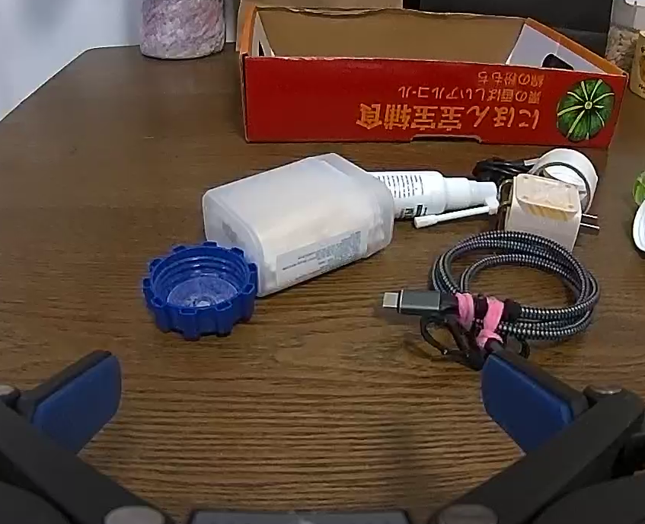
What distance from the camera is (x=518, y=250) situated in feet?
1.030

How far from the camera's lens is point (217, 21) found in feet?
2.102

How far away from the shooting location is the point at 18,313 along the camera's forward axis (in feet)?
0.860

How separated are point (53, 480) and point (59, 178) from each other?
36.5cm

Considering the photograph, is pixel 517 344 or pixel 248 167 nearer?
pixel 517 344

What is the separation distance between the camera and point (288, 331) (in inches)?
10.40

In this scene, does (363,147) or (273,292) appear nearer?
(273,292)

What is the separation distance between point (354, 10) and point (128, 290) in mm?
447

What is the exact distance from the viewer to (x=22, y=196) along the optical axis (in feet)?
1.180

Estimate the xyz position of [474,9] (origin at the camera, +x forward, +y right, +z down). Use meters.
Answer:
(0.608, 0.183, -0.294)

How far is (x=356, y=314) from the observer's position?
276 millimetres

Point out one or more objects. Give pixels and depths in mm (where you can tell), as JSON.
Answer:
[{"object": "clear plastic box", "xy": [299, 222]}, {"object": "wooden table", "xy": [2, 241], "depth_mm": 314}]

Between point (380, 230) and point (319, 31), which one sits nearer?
point (380, 230)

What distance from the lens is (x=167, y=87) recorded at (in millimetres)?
553

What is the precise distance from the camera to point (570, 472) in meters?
0.071

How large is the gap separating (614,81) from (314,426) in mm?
389

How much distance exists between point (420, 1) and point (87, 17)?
461mm

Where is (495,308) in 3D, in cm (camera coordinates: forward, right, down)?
(24.8, 7.8, 2.2)
